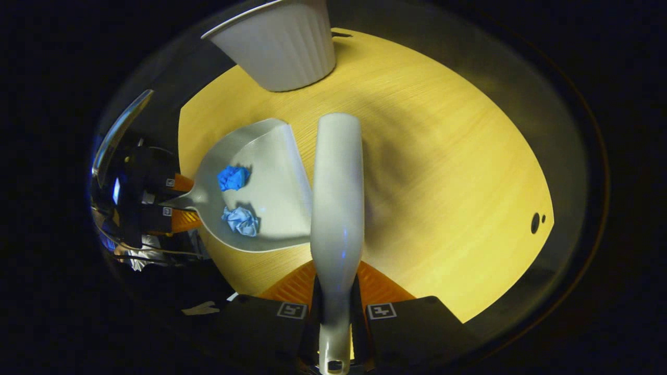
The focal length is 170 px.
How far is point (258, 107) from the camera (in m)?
0.217
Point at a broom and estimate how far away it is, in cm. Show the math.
Pixel: (337, 198)
Edge pixels: (310, 243), (362, 244)
Apparent size = √((362 - 310)² + (244 - 243)²) = 52 px
Real size ≈ 3.0 cm
Depth = focal length × real size / apparent size = 170 × 3.0 / 52 = 9.8 cm
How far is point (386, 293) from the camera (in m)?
0.080
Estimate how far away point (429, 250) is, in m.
0.156
